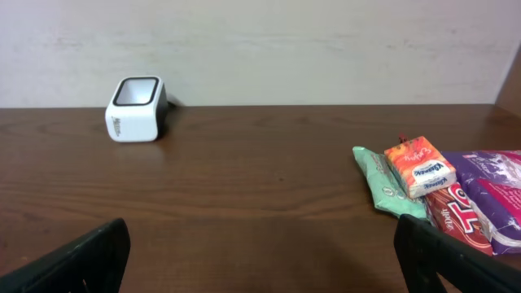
The lateral move that lines the hand up with the purple pouch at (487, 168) is 27.4 centimeters to the right.
From the hand's current position, the pale green packet is to the right.
Measured against the claw, the red wrapper lies right.
In the photo, the small orange carton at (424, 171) is found to the right of the gripper.
Looking through the camera, the red wrapper is about 27.9 centimeters away.
